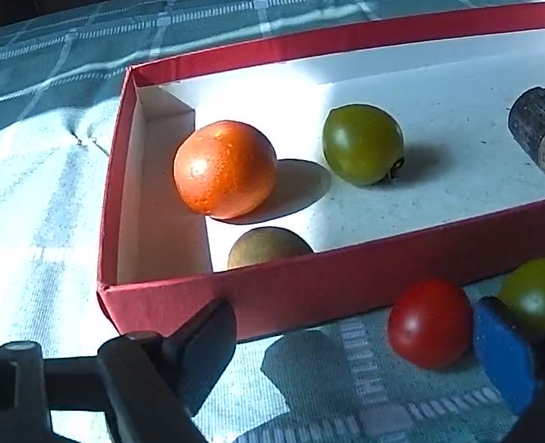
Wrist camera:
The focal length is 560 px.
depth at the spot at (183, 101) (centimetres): 31.8
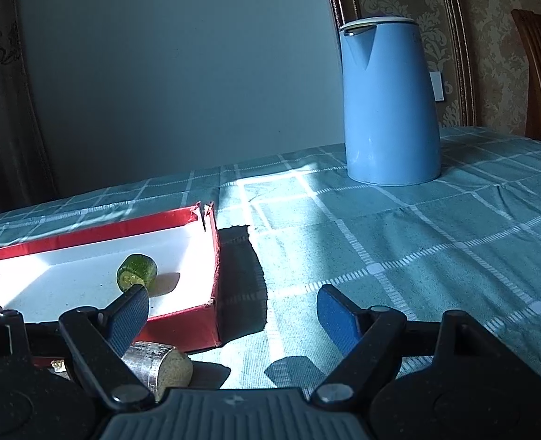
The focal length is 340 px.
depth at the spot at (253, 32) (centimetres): 101.0
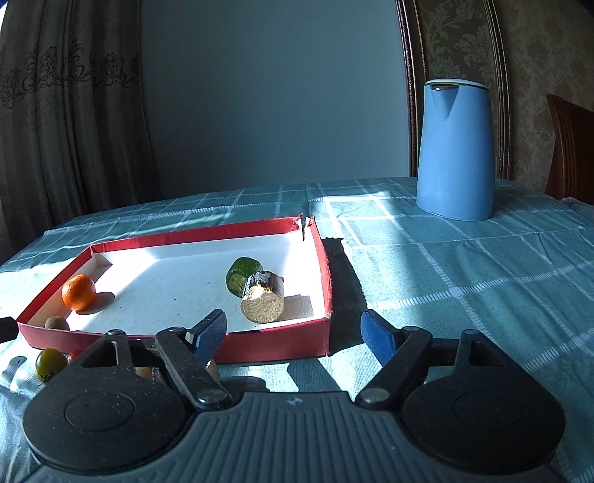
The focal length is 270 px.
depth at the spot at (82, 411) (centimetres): 4.0
